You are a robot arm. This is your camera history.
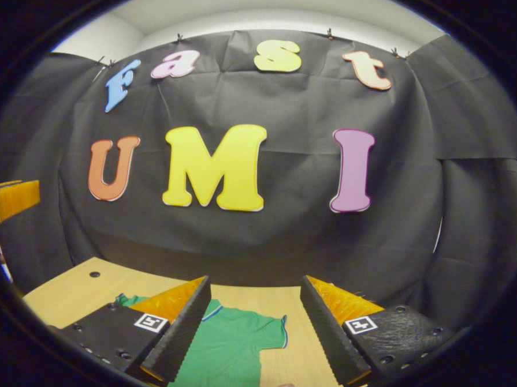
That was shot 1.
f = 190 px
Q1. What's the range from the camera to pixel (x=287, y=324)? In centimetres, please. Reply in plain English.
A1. I'd say 41.0 centimeters.

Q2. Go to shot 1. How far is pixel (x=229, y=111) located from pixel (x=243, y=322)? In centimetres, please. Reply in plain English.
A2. That's roughly 78.9 centimeters.

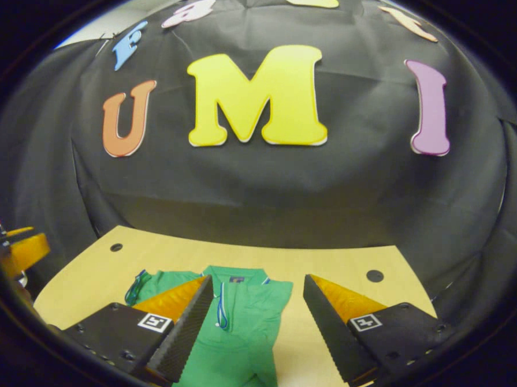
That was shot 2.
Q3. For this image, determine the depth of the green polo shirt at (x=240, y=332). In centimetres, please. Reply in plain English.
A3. It's about 25.9 centimeters away.

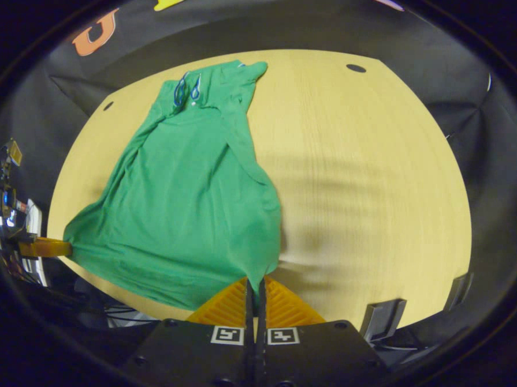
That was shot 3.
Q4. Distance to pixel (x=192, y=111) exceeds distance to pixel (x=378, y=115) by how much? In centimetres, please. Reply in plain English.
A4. By about 5.8 centimeters.

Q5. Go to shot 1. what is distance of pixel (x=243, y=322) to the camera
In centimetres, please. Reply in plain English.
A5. 41.8 centimeters or so.

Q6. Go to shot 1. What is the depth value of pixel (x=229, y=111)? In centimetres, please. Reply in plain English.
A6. That's 59.5 centimeters.

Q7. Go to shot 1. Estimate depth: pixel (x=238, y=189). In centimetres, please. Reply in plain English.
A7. Close to 57.7 centimeters.

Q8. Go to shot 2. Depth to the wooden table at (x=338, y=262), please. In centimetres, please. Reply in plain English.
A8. 47.3 centimeters, roughly.

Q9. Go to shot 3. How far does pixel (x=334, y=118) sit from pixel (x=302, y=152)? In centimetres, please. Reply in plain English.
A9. 9.9 centimeters or so.

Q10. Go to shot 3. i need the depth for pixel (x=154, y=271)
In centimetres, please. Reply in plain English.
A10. Roughly 20.0 centimeters.

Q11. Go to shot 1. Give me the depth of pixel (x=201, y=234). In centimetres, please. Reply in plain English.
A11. Its depth is about 57.9 centimeters.

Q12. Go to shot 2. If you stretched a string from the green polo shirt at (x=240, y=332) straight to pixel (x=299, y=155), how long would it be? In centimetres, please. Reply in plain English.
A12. Estimated: 45.3 centimeters.

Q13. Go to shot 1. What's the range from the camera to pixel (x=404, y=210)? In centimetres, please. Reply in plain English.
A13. About 55.2 centimeters.

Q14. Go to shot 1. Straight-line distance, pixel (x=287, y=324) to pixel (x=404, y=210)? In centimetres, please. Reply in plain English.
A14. roughly 62.4 centimeters

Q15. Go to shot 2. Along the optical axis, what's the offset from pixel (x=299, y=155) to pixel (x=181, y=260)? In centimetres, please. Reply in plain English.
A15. 7.9 centimeters, approximately.

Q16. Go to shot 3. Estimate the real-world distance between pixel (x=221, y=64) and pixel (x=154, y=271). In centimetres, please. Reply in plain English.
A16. Around 56.7 centimeters, point to point.

